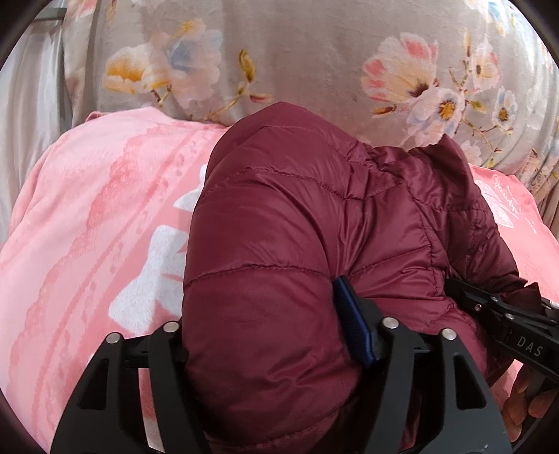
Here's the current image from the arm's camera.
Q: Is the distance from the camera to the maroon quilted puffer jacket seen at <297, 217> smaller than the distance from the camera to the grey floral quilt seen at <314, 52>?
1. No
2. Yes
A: 2. Yes
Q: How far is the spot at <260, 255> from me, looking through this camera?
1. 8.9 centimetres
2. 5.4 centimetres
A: 1. 8.9 centimetres
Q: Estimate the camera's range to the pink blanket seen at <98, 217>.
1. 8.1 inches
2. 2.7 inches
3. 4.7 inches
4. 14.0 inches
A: 1. 8.1 inches
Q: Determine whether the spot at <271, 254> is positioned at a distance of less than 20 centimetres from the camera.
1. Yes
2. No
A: 1. Yes
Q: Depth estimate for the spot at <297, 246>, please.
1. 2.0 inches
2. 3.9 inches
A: 2. 3.9 inches
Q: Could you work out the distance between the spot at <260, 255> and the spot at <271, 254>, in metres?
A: 0.005 metres.
